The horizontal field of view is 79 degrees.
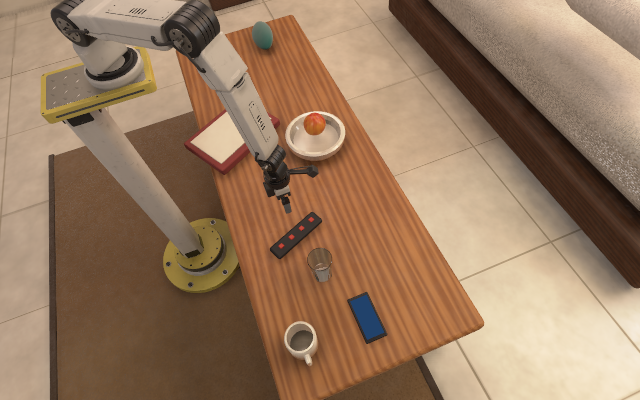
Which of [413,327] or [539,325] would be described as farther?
[539,325]

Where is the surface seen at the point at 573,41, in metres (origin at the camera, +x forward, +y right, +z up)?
(1.670, 1.083, 0.677)

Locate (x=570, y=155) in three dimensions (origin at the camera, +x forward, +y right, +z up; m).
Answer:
(1.684, 1.079, 0.192)

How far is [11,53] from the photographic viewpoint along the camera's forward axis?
9.114ft

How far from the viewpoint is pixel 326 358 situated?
3.612 feet

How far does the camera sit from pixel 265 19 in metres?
2.77

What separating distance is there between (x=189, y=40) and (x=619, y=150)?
1.56 metres

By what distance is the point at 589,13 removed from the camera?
1.48 metres

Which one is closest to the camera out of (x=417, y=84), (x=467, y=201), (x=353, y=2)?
(x=467, y=201)

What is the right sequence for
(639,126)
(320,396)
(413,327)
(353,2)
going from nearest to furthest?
1. (320,396)
2. (413,327)
3. (639,126)
4. (353,2)

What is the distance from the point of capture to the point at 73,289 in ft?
5.75

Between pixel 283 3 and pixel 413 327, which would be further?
pixel 283 3

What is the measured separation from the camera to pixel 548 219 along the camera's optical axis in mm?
1783

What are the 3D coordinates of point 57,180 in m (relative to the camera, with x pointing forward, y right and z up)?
(2.097, -1.408, 0.105)

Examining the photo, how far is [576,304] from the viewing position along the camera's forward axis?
157.4cm

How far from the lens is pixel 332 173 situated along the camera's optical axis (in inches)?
56.77

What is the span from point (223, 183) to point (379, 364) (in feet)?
2.70

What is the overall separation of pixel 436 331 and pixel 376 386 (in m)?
0.48

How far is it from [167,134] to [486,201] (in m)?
1.74

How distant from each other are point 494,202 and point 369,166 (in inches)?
30.35

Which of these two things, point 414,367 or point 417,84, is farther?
point 417,84

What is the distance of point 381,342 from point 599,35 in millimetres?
1614

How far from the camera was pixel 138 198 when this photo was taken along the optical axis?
1282mm
